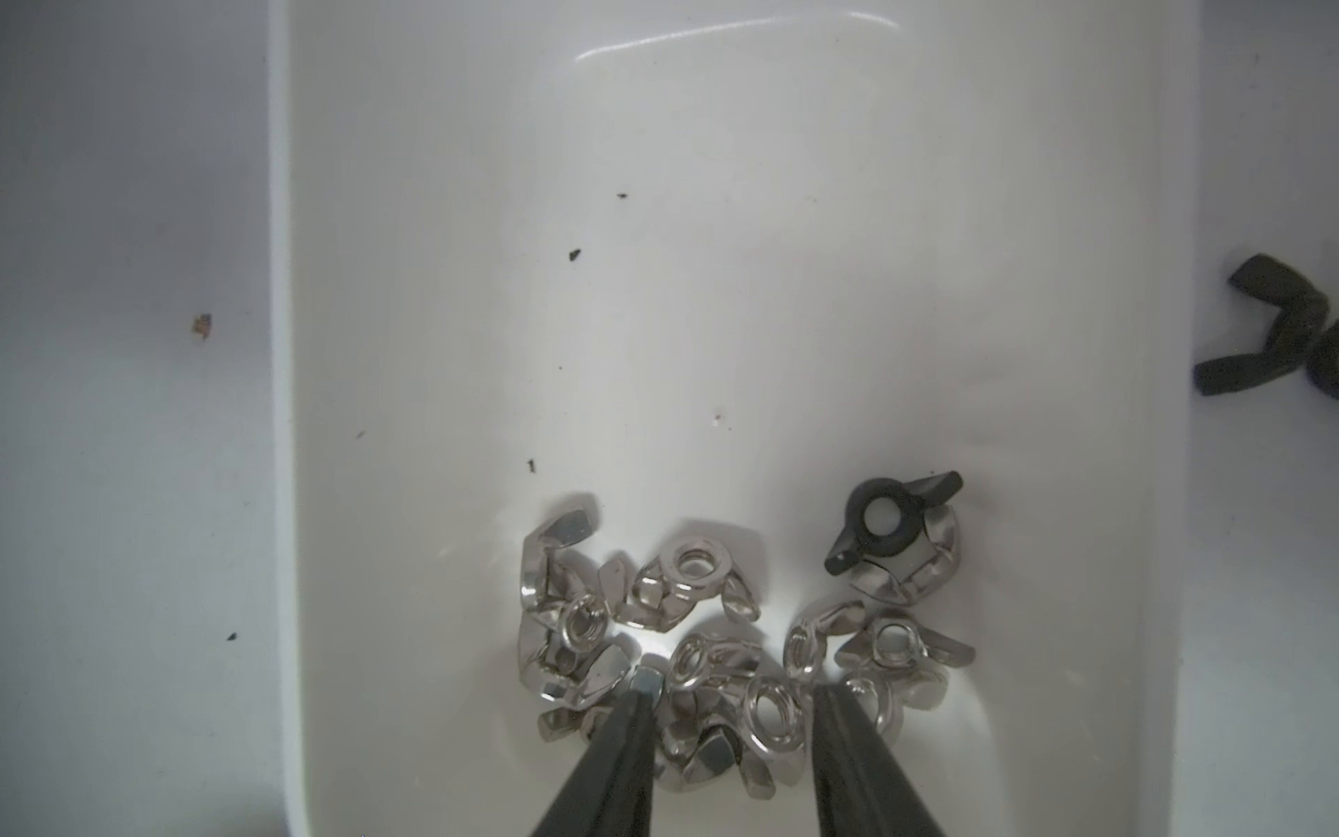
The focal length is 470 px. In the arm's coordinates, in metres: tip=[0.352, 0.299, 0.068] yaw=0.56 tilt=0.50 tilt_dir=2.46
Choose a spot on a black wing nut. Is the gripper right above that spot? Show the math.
Black wing nut: at (881, 526)
Where the gripper would land: (725, 615)
Gap right in the image ≈ 0.044 m
Gap up in the image ≈ 0.027 m
Image right, in the arm's axes = (cos(yaw), sin(yaw)) = (cos(0.56), sin(0.56)) = (0.847, 0.531)
Image up, in the arm's axes = (-sin(yaw), cos(yaw)) = (-0.531, 0.847)
Move = gap right × image right + gap up × image up = 0.044 × (0.847, 0.531) + 0.027 × (-0.531, 0.847) = (0.023, 0.046) m
New position = tip + move = (0.352, 0.299) + (0.023, 0.046) = (0.375, 0.345) m
Length of the move = √(0.023² + 0.046²) = 0.051 m
Lined up (within 0.02 m)? 0.051 ≥ 0.02, so no
